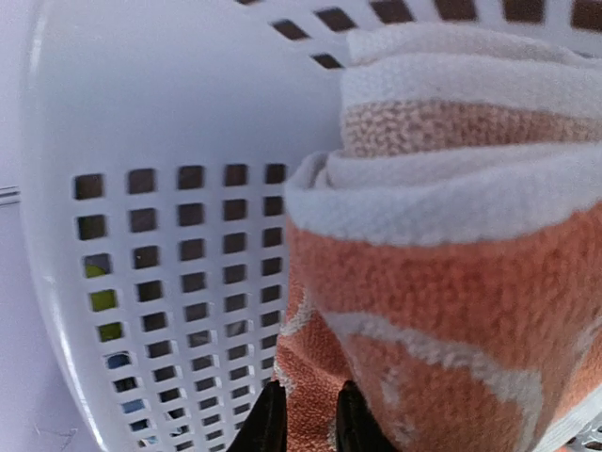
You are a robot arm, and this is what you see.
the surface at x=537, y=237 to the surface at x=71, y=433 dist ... 78.8 cm
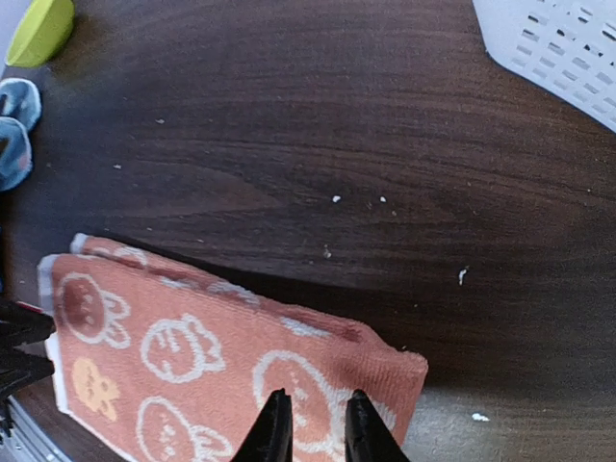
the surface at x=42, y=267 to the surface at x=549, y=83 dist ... 32.1 cm
